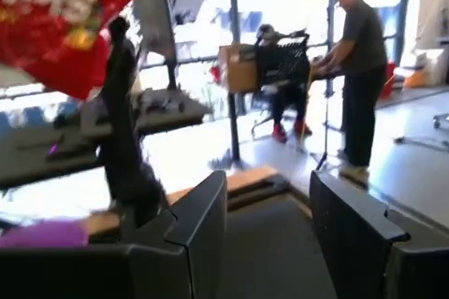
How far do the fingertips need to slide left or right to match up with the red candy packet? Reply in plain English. My estimate is 3.6 inches left.
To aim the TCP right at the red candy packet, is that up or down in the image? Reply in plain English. The answer is up.
